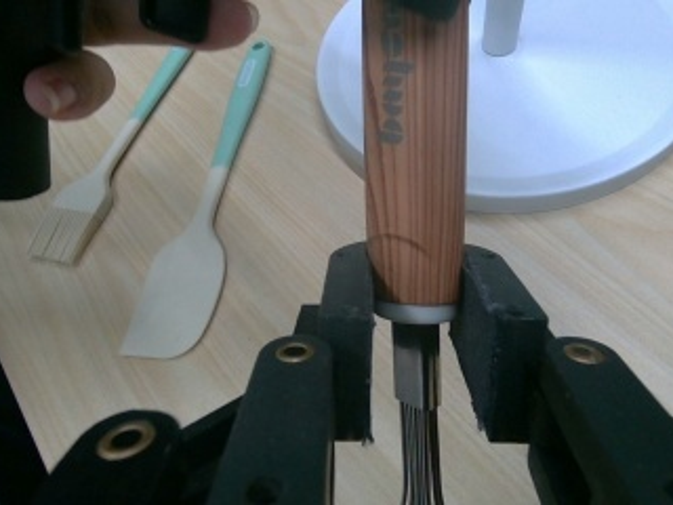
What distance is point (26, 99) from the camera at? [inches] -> 5.3 inches
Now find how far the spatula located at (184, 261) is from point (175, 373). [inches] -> 2.2 inches
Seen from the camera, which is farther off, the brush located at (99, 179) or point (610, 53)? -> the brush located at (99, 179)
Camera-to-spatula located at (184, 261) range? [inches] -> 9.2 inches
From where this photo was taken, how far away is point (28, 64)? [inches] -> 5.1 inches
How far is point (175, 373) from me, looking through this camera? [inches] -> 8.2 inches
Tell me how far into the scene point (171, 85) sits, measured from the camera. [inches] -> 12.1 inches
